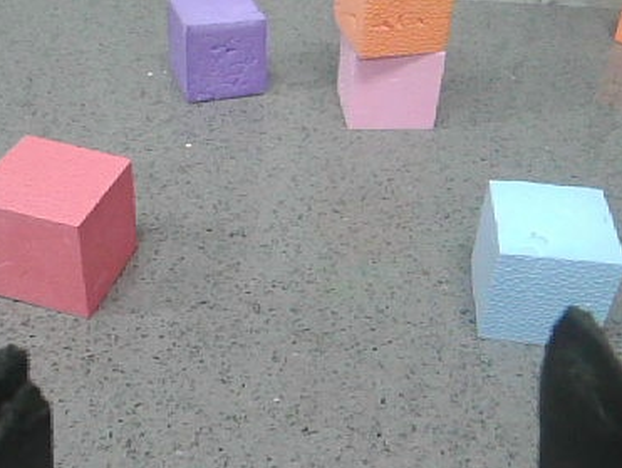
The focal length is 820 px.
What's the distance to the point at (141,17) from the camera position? About 69.7 centimeters.
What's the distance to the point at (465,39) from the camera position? About 70.2 centimeters.
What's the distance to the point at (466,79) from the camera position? About 64.6 centimeters.
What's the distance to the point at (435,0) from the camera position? About 52.0 centimeters.
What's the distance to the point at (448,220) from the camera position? About 50.2 centimeters.
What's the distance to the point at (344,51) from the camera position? About 57.6 centimeters.
